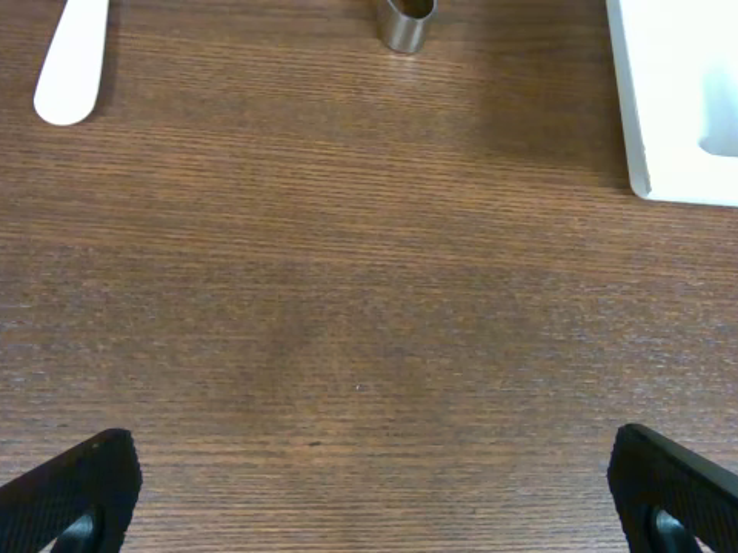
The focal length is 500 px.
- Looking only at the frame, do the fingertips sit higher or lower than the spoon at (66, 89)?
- Lower
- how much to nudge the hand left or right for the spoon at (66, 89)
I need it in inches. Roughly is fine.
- Left: 5 in
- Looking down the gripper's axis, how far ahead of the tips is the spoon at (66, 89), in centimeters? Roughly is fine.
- 13 cm
